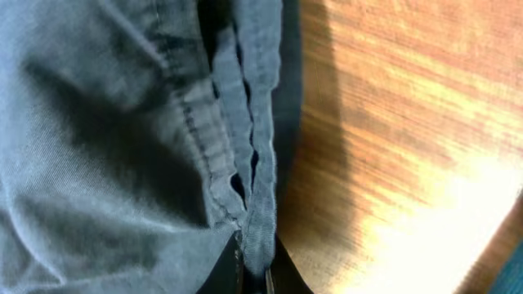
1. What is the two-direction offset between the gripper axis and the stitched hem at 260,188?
0.0 inches right, then 0.8 inches up
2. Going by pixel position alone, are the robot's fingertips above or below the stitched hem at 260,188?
below
